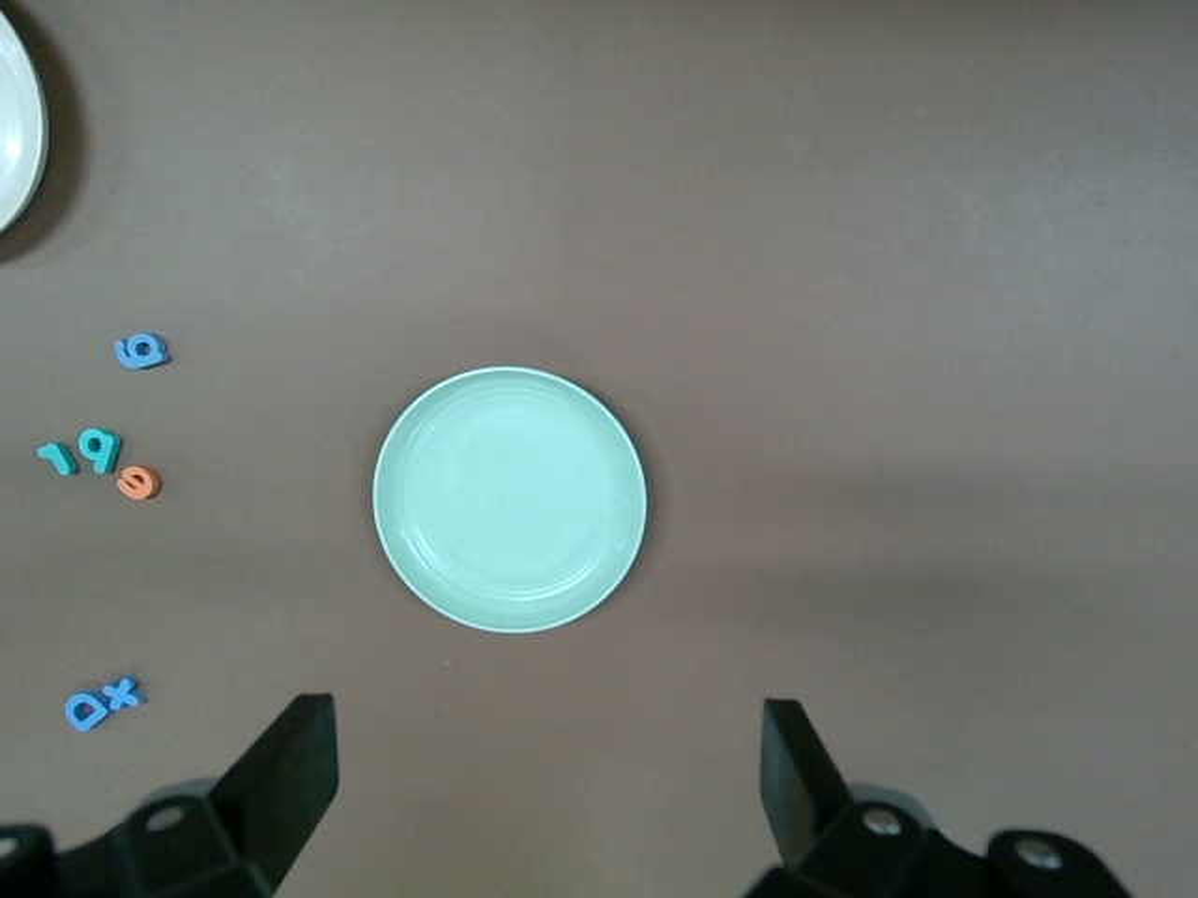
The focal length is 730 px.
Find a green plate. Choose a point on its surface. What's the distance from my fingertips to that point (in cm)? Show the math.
Where the fingertips would meet: at (556, 715), depth ≈ 16.4 cm
Green plate: at (510, 500), depth ≈ 54.5 cm
Forward = object depth − fingertip depth = 54.5 − 16.4 = 38.1 cm
Right of the fingertips ≈ -6.0 cm
Down from the fingertips ≈ -2.3 cm
Straight-line distance = √(forward² + right² + down²) = √(38.1² + (-6.0)² + (-2.3)²) = 38.6 cm
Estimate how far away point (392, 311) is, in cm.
52.6
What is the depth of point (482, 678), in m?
0.578
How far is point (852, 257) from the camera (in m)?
0.512
